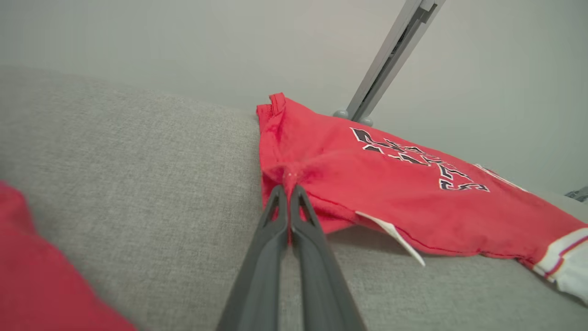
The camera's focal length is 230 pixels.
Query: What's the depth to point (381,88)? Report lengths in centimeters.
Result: 54.1 centimeters or so.
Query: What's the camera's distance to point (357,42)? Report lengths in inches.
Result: It's about 18.2 inches away.
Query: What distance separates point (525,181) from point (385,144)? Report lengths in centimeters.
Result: Close to 94.2 centimeters.
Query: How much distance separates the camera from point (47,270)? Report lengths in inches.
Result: 3.2 inches or so.
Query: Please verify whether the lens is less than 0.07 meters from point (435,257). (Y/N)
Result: N
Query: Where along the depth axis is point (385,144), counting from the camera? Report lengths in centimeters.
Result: About 25.4 centimeters from the camera.
